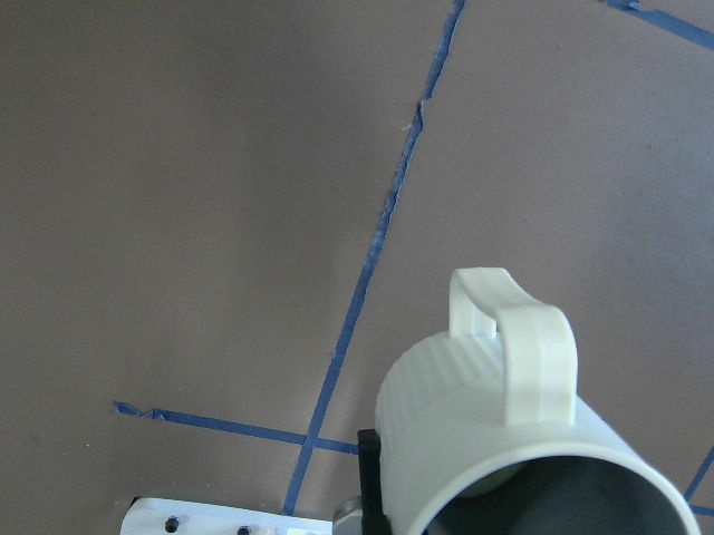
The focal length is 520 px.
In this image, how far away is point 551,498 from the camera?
0.617ft

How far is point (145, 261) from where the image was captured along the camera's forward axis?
0.38 m

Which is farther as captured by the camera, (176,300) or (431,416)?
(176,300)

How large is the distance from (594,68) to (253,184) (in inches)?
10.18

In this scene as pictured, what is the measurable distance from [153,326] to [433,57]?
0.925 ft

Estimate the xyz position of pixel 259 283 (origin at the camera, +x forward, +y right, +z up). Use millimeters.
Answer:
(393, -74, -10)

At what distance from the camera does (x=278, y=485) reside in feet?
1.49

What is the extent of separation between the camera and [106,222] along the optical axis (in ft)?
1.19

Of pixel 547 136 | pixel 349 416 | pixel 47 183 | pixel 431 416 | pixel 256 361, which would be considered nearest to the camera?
pixel 431 416

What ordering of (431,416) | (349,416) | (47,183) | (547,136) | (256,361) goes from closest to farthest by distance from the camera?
(431,416), (47,183), (547,136), (256,361), (349,416)

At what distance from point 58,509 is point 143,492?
71 millimetres

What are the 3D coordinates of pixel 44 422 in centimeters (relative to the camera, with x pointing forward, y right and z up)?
(40.5, -24.6, -12.0)

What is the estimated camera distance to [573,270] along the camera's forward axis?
42.4cm

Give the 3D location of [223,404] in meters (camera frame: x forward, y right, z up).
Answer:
(0.421, -0.108, -0.108)

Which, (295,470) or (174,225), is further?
(295,470)

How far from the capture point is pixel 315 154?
1.206 ft

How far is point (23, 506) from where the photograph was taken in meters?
0.43

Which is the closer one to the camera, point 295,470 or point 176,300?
point 176,300

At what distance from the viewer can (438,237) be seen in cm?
39.9

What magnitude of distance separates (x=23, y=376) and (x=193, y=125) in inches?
9.09

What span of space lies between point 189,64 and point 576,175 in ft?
0.95

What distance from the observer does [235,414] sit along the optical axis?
42.5cm

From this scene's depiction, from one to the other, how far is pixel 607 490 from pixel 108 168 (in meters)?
0.34
